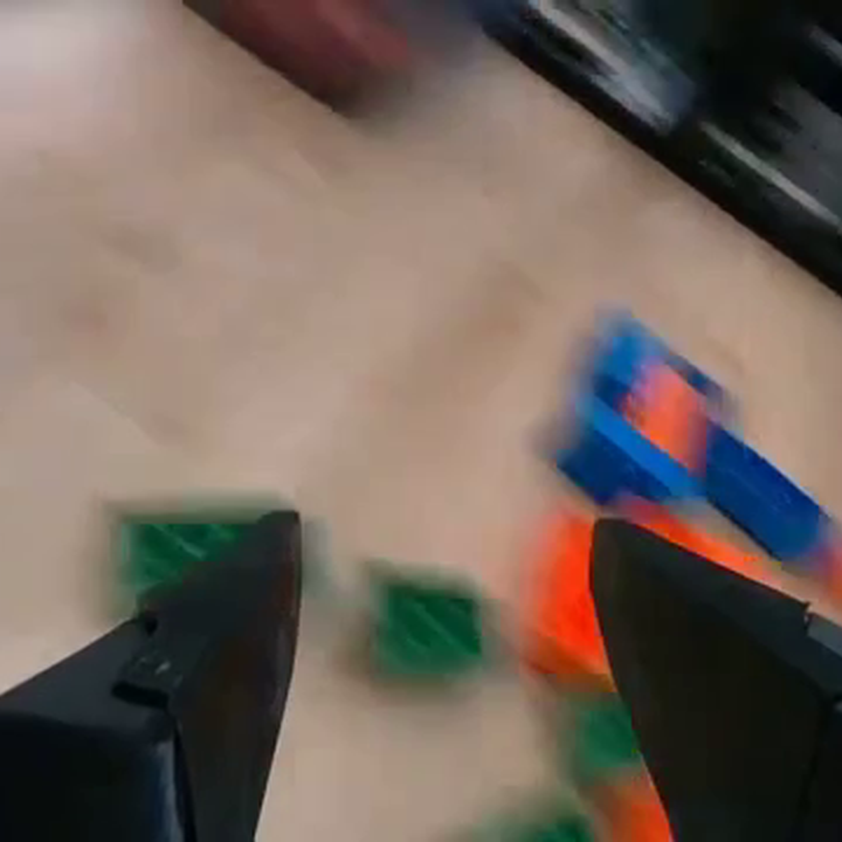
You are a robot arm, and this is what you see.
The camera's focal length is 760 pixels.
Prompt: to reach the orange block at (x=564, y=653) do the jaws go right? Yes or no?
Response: Yes.

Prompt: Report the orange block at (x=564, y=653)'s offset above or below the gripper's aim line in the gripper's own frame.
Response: Down 0.120 m.

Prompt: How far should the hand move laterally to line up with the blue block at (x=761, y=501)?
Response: Right 0.185 m.

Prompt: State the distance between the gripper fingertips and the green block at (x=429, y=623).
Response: Approx. 0.165 m.

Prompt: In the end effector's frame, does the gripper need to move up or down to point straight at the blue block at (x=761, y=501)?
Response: Down.

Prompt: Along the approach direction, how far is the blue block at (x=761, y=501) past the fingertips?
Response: Approx. 0.253 m.

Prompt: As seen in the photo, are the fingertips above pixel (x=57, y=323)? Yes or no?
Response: No.

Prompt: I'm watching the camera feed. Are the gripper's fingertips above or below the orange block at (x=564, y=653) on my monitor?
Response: Above.

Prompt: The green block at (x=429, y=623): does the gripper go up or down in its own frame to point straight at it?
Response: Down.

